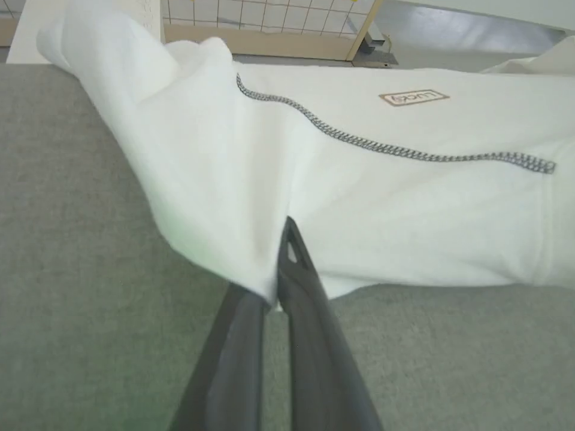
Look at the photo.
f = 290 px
Question: How far into the scene is the surface at <66, 417>, counting from the camera? Round it. Say it as you would aloud.
Answer: ten centimetres

Question: Would the surface at <21, 118> be farther from the viewpoint than the surface at <109, 261>?
Answer: yes

Question: Give me the range from the camera to the surface at <535, 401>. Round it. Say it as you would aloud.
Answer: fourteen centimetres

Question: Calculate the distance from the surface at <516, 391> to the surface at <58, 328>. Round it. Say it as you would aloud.
Answer: twenty centimetres

Question: What's the z-distance of the surface at <58, 328> from the camera? Round it. Say it as you would aloud.
Answer: eleven centimetres

Question: how far away is the surface at <362, 306> from the camera in this shot
Round it. Say it as you would aloud.
Answer: fourteen centimetres

Question: If I'm looking through this camera, how far away is the surface at <516, 391>? Round it. Say it as you would aloud.
Answer: fourteen centimetres

Question: Could you tell me how far apart the surface at <109, 261> and the surface at <362, 306> really are? Round it. Say it as you would aloud.
Answer: twelve centimetres

